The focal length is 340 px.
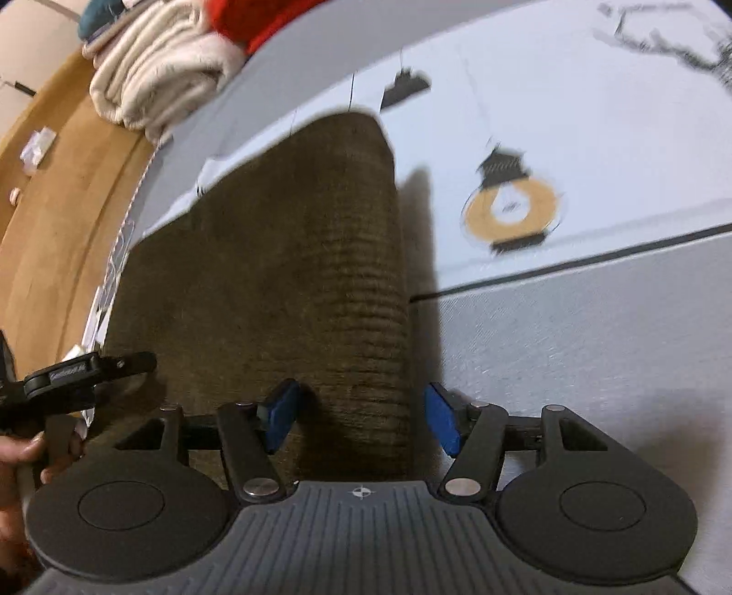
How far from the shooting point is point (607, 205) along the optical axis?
158 millimetres

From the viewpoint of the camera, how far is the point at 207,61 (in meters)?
0.646

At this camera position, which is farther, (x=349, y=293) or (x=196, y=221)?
(x=196, y=221)

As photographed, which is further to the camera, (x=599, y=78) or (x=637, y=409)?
(x=599, y=78)

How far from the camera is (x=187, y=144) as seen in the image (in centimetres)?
73.2

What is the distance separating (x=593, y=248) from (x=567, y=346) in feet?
0.189

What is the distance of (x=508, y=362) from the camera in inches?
6.65

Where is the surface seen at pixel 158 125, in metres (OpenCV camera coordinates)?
(-0.694, -0.612, 0.868)

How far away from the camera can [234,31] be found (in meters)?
0.616

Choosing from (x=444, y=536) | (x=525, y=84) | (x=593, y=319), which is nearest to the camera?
(x=444, y=536)

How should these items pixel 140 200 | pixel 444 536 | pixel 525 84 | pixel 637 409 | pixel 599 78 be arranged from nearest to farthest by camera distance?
pixel 444 536 → pixel 637 409 → pixel 599 78 → pixel 525 84 → pixel 140 200

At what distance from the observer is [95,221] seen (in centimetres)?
84.0

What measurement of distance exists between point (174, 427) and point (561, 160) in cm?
24.3

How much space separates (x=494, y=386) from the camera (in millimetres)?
169

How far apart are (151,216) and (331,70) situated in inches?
22.45

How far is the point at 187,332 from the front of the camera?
0.247 m

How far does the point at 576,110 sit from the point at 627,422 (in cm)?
21.1

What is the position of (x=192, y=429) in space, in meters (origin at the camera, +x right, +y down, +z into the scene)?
(-0.051, 0.035, 0.086)

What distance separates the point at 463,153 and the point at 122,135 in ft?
4.059

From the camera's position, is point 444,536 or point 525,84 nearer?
point 444,536

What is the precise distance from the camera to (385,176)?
16.3 centimetres

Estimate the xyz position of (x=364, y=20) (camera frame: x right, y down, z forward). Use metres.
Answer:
(-0.005, -0.492, 0.432)

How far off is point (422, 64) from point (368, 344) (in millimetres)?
338
